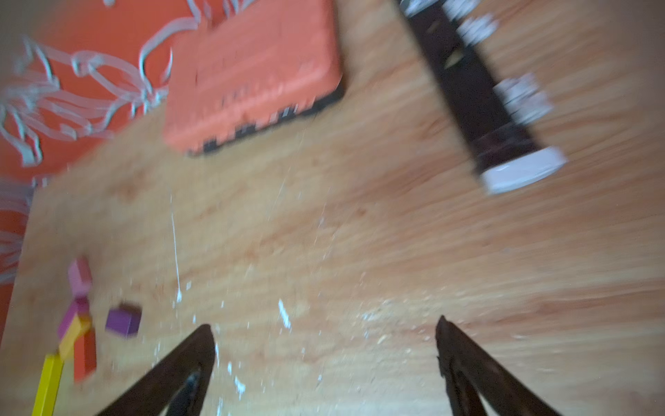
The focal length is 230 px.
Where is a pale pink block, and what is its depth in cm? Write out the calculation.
Position in the image: (79, 269)
Endpoints: (76, 259), (83, 296)
Apparent span = sqrt((83 - 76)^2 + (296 - 259)^2) = 38 px
Physical span ≈ 6.8 cm
Depth = focal length * physical span / apparent span = 230 * 6.8 / 38 = 41.2 cm
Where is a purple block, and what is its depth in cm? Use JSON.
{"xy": [79, 308], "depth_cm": 40.2}
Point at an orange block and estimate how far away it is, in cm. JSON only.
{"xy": [84, 345], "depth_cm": 37.2}
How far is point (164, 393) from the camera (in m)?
0.067
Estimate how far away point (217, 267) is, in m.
0.314
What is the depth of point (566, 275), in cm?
17.3
